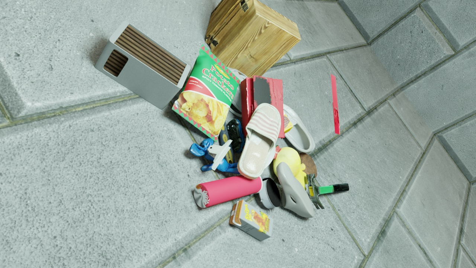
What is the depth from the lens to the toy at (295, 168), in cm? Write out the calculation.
Edges: (282, 147), (304, 188)
Real size across the line of sight ≈ 16.7 cm
Size in pixels = sqrt((304 - 282)^2 + (188 - 147)^2) = 47 px
Focal length ≈ 340 px
Depth = focal length * real size / size in pixels = 340 * 16.7 / 47 = 120.8 cm
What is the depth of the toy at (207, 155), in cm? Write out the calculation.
Edges: (206, 138), (236, 174)
Real size across the line of sight ≈ 14.3 cm
Size in pixels = sqrt((236 - 206)^2 + (174 - 138)^2) = 47 px
Depth = focal length * real size / size in pixels = 340 * 14.3 / 47 = 103.4 cm
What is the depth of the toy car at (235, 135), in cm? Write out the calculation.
Edges: (231, 119), (241, 152)
Real size across the line of sight ≈ 11.7 cm
Size in pixels = sqrt((241 - 231)^2 + (152 - 119)^2) = 34 px
Depth = focal length * real size / size in pixels = 340 * 11.7 / 34 = 117.0 cm
